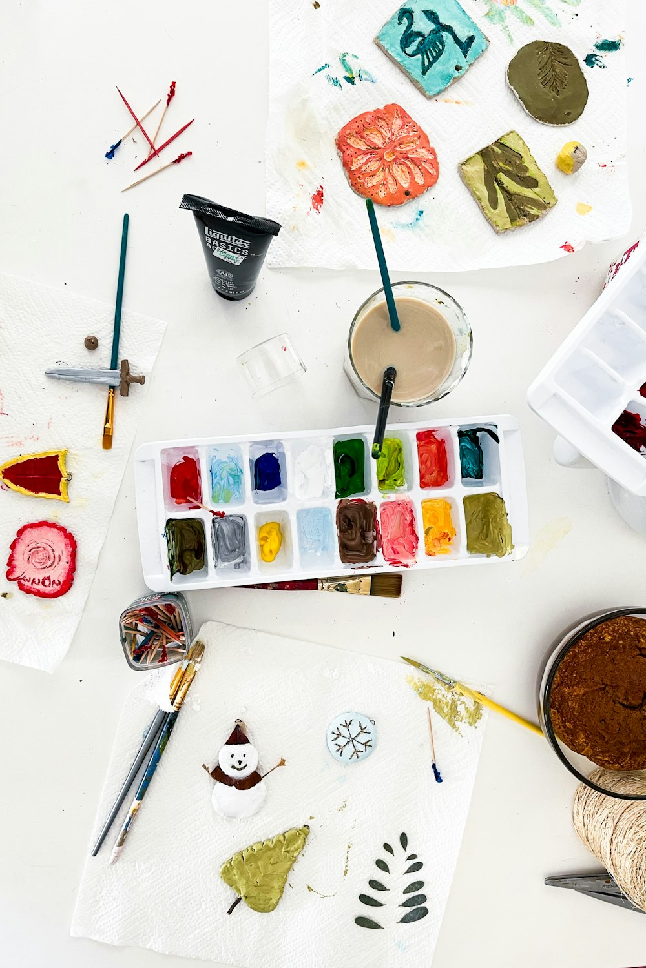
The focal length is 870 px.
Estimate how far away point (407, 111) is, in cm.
65.7
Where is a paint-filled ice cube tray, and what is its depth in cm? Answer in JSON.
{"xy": [329, 503], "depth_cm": 62.9}
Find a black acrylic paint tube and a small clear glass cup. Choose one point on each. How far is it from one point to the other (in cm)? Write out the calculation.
Black acrylic paint tube: at (230, 245), depth ≈ 56.8 cm
Small clear glass cup: at (450, 319), depth ≈ 61.1 cm
Offset in the image plane ≈ 15.5 cm
Depth offset = 61.1 - 56.8 = 4.3 cm
Total distance = √(offset in the image plane² + depth offset²) = √(15.5² + 4.3²) = 16.1 cm
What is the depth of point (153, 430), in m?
0.65
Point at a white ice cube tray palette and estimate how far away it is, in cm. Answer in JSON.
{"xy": [294, 508], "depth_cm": 62.8}
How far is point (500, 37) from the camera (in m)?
0.66
